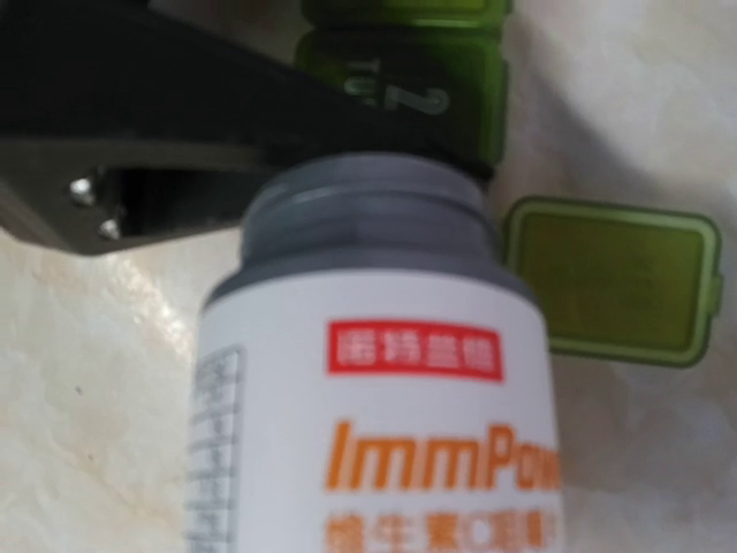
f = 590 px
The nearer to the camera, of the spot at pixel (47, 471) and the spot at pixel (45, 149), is the spot at pixel (45, 149).
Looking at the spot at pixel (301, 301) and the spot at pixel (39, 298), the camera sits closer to the spot at pixel (301, 301).
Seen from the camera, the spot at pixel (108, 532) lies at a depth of 15.5 cm.
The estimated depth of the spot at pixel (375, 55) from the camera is 10.7 cm.
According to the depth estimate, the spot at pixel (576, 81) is 12.2 cm from the camera.
